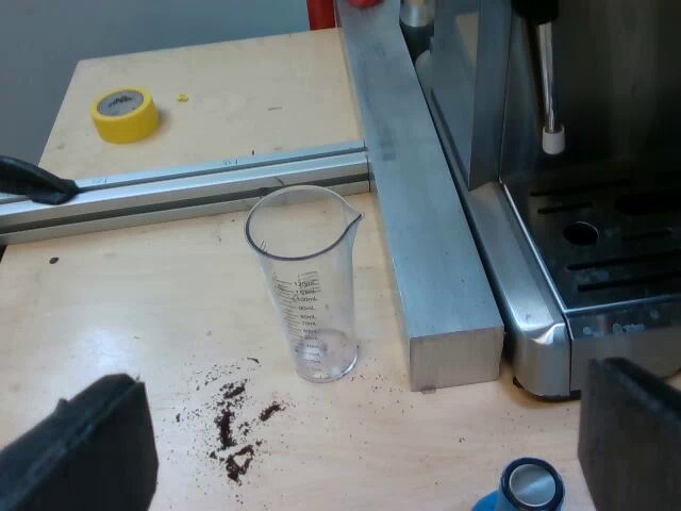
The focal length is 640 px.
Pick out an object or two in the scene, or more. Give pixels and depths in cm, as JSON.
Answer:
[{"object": "rail", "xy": [181, 186], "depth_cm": 48.8}]

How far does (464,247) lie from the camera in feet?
1.250

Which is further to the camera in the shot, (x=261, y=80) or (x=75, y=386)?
(x=261, y=80)

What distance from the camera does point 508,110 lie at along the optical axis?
0.377m

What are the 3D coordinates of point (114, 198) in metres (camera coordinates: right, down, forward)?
(-0.176, -0.055, 0.487)

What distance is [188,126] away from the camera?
22.91 inches

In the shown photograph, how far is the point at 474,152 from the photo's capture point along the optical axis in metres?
0.398

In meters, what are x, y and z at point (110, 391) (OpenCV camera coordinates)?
(-0.040, 0.020, 0.108)

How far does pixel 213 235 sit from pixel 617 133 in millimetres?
285

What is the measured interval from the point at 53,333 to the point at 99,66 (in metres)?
0.352

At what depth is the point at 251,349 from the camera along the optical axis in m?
0.407

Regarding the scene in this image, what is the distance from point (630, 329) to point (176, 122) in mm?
429

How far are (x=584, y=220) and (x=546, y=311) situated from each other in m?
0.073

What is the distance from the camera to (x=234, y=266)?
18.10 inches

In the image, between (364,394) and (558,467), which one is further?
(364,394)

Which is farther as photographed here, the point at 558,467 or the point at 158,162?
the point at 158,162

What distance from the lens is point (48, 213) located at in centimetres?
49.1

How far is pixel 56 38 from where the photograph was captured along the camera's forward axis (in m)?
0.800
